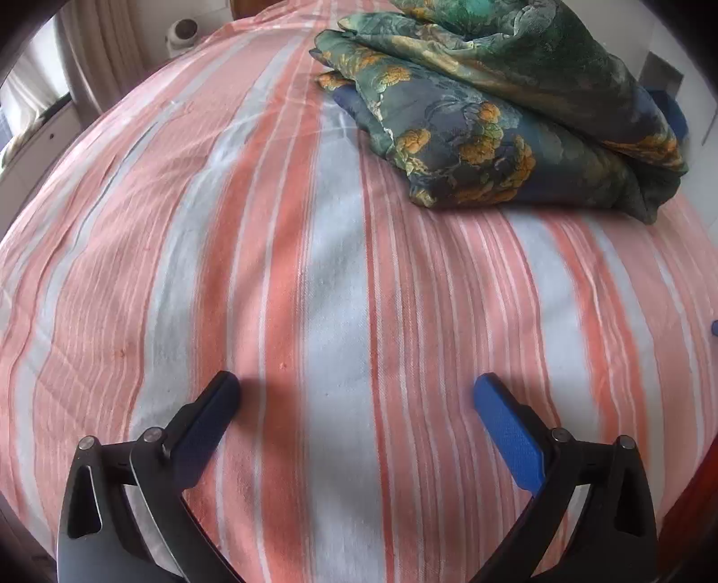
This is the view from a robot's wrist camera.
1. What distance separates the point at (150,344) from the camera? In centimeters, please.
Maybe 10.4 centimeters.
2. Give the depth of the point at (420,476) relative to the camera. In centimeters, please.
8.5 centimeters.
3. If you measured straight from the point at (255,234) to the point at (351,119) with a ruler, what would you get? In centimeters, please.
I'd say 13.3 centimeters.
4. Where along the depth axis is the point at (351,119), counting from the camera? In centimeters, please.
19.0 centimeters from the camera.
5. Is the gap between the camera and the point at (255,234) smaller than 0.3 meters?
yes
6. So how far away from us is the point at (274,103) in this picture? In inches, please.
Looks like 8.3 inches.
